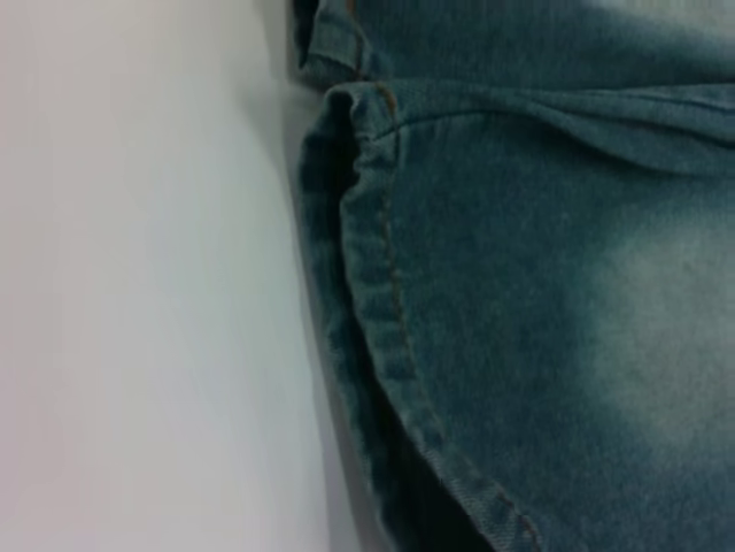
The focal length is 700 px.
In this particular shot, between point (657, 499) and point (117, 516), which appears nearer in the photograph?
point (117, 516)

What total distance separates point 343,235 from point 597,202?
0.358 feet

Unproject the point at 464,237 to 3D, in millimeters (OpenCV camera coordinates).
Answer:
(34, -13, 225)

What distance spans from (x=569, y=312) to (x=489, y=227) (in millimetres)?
41

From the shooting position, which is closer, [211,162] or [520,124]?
[211,162]

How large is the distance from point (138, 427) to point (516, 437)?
114 mm

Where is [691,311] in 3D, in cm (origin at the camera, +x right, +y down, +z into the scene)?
(12.7, 1.2, 27.1)

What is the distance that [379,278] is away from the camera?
0.675ft

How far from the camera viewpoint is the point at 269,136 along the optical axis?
200 millimetres

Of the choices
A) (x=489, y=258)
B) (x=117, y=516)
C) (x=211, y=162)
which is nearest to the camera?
(x=117, y=516)

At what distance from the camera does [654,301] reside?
0.859ft

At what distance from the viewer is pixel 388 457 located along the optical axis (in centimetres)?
19.4

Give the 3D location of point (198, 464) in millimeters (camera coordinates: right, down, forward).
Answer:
(-39, 45, 171)

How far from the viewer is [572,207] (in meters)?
0.25

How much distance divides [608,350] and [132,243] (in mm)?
162

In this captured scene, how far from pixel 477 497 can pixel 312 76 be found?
13.0 centimetres

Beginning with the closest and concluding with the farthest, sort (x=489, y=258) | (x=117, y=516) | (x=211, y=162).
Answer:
1. (x=117, y=516)
2. (x=211, y=162)
3. (x=489, y=258)

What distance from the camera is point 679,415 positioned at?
255 mm

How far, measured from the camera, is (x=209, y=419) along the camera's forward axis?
0.17 metres

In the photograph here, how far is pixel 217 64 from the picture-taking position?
19.7 centimetres

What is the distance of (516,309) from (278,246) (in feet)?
0.27

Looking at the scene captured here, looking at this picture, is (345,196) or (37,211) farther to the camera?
(345,196)

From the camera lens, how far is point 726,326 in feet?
0.92
